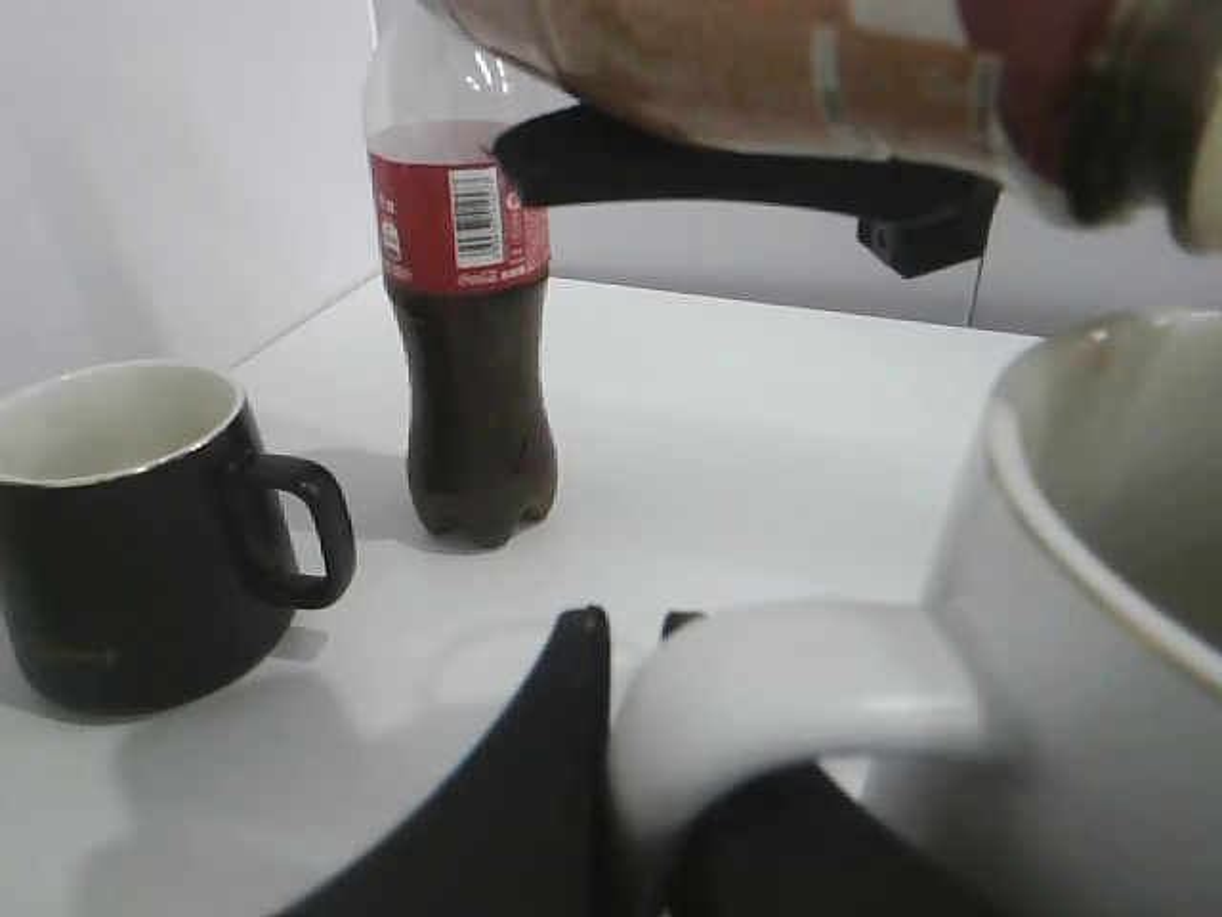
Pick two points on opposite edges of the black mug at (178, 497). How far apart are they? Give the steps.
True size ≈ 11.8 cm
Edge pixels: (178, 363), (178, 705)
Apparent size = 705 − 363 = 342 px
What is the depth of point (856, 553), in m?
0.39
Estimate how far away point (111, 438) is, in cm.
33.4
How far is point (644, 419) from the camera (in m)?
0.48
